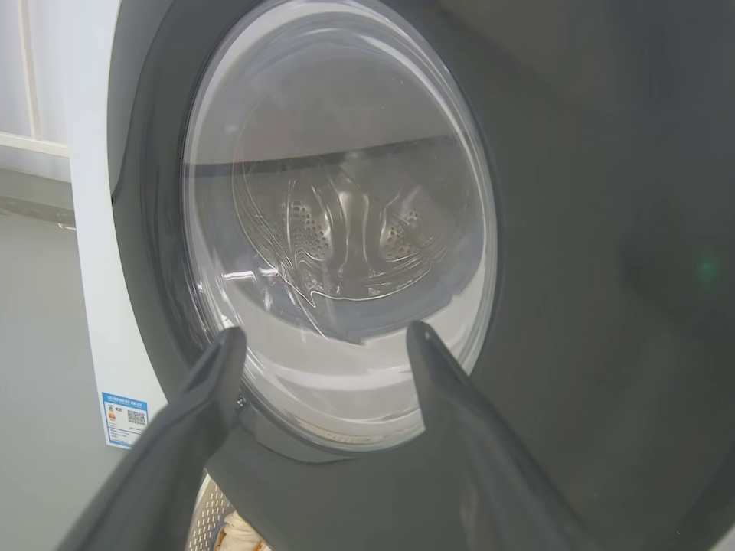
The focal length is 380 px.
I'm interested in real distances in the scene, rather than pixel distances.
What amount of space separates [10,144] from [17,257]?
0.43 m

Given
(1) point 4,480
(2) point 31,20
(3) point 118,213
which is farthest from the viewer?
(2) point 31,20

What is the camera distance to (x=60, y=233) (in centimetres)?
113.6

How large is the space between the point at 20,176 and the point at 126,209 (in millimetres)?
1352

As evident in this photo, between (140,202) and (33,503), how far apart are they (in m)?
0.45

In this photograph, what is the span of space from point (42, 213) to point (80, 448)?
0.99 metres

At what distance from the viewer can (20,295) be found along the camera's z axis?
0.82 meters

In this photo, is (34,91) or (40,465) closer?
(40,465)

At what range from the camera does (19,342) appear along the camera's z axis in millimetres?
690

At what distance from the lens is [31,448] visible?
1.655 ft

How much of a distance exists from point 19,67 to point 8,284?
671mm

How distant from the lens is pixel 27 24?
3.173ft

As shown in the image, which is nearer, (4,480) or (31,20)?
(4,480)

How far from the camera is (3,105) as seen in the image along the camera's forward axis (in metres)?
1.05

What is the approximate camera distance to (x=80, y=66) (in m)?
0.33

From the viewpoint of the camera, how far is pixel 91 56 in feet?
1.08

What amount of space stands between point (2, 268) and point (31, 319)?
0.28 meters

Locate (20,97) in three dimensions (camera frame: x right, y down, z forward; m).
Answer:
(-1.050, -0.546, 1.043)

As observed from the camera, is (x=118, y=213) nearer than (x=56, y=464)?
Yes

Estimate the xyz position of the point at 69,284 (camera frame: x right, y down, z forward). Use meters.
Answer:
(-0.775, 0.022, 0.906)

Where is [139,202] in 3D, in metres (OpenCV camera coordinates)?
(-0.225, -0.073, 0.357)

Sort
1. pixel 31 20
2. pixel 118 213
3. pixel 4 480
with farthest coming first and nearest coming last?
1. pixel 31 20
2. pixel 4 480
3. pixel 118 213

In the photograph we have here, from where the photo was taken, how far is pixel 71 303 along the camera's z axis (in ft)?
2.75
